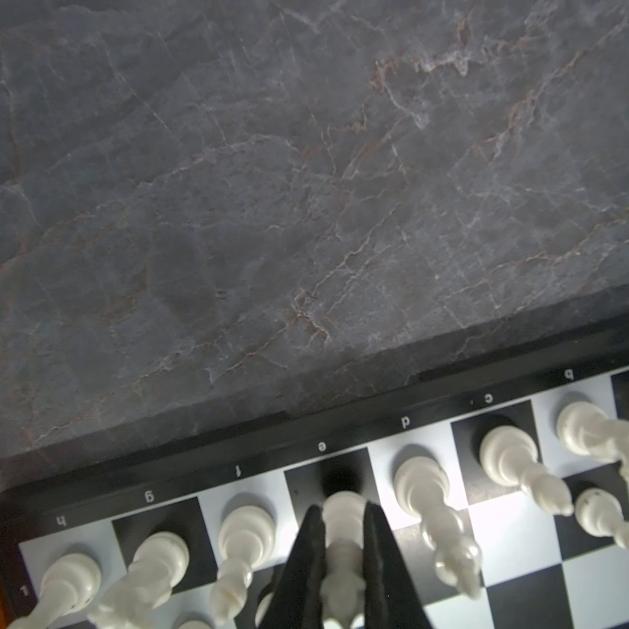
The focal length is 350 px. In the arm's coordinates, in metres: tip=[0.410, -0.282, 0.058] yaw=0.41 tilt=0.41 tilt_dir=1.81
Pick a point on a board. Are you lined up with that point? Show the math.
Board: pixel (521, 590)
Spot straight below the gripper: (343, 524)
Offset right in the image ≈ 0.071 m
Offset up in the image ≈ -0.049 m
Image right, in the arm's axes = (cos(yaw), sin(yaw)) = (cos(0.41), sin(0.41)) = (0.917, 0.399)
Image up, in the arm's axes = (-sin(yaw), cos(yaw)) = (-0.399, 0.917)
Move = offset right × image right + offset up × image up = 0.071 × (0.917, 0.399) + (-0.049) × (-0.399, 0.917) = (0.085, -0.017) m
New position = tip + move = (0.410, -0.282) + (0.085, -0.017) = (0.495, -0.299) m
Distance to move = √(0.085² + (-0.017)²) = 0.087 m
Lined up (within 0.02 m)? 0.087 ≥ 0.02, so no
